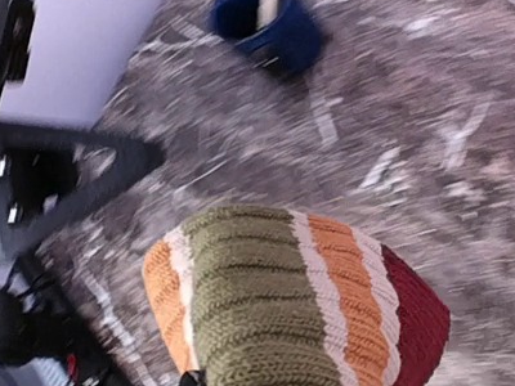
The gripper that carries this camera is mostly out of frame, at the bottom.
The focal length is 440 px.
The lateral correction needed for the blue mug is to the right.
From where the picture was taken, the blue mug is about 0.37 m away.
